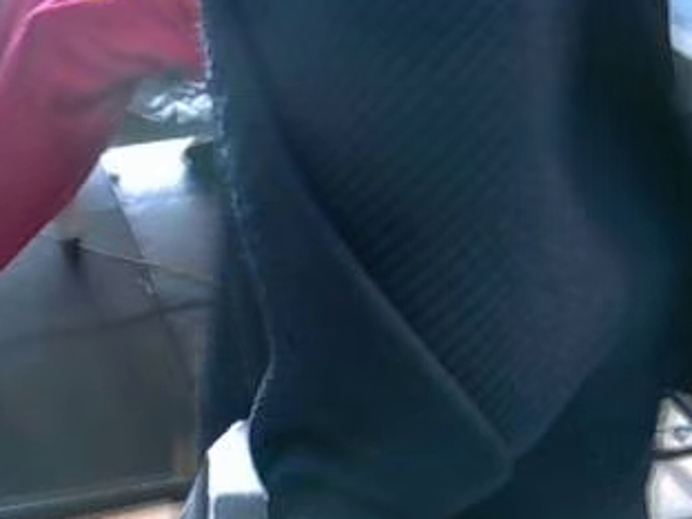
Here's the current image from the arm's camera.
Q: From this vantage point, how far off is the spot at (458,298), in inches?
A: 2.7 in
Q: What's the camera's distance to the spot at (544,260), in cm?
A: 7.2 cm
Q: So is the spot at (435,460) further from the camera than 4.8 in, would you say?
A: nope
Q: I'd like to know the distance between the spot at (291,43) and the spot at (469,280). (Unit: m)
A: 0.022 m
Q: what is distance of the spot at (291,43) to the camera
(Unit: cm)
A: 7.0 cm
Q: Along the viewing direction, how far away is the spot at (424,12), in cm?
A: 6.8 cm
